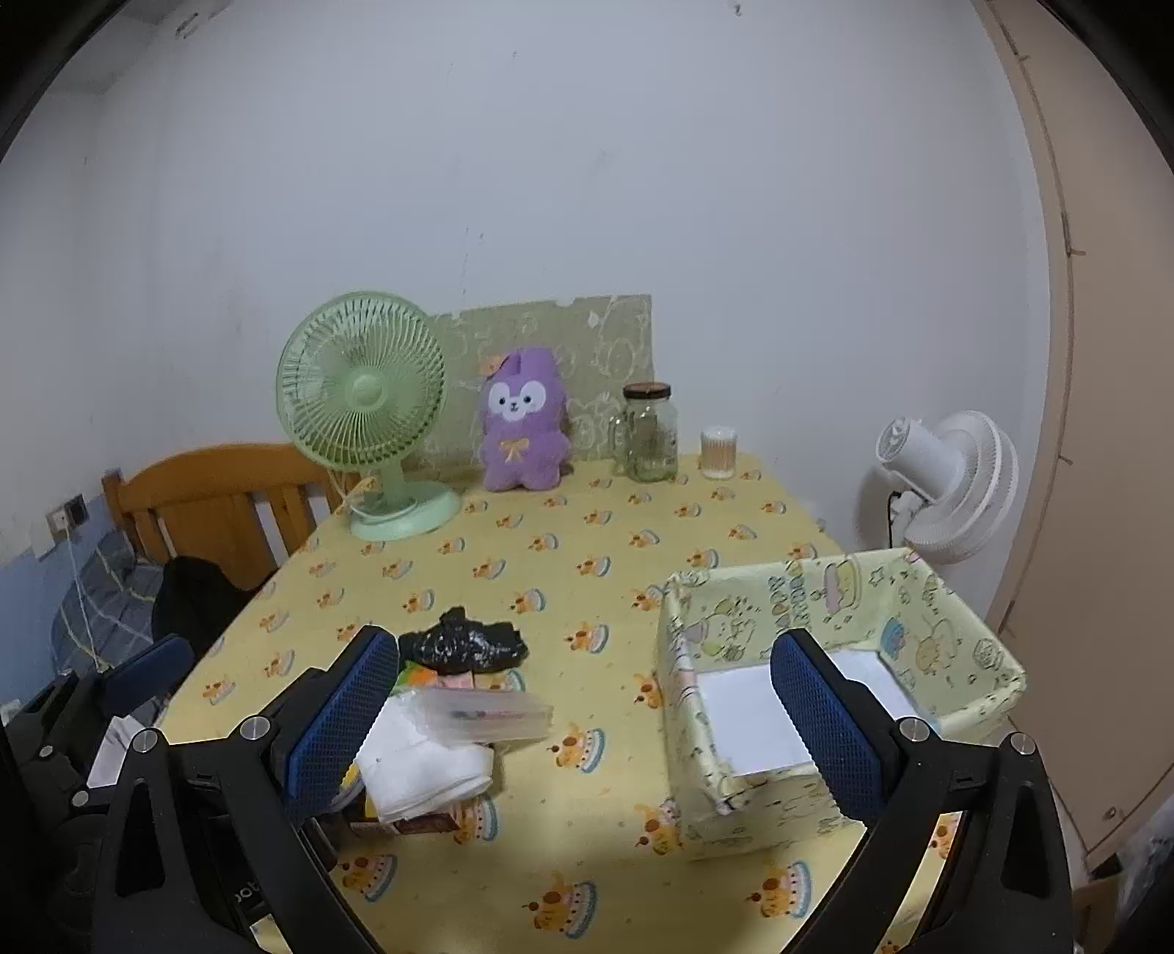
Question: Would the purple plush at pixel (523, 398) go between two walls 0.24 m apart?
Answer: Yes.

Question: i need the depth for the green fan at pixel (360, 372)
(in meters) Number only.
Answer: 0.439

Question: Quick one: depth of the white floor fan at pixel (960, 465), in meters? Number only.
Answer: 0.570

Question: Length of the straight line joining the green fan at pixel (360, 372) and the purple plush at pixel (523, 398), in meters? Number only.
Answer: 0.266

